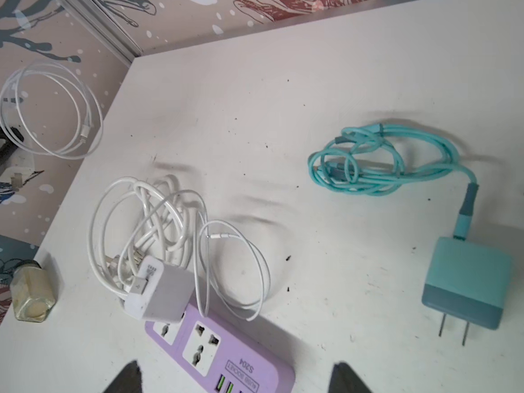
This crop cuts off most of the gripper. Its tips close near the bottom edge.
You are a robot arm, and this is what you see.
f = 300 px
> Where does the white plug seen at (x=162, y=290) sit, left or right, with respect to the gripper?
left
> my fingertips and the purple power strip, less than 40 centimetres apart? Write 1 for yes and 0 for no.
1
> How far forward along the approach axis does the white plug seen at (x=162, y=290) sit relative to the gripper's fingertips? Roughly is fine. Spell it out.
fifteen centimetres
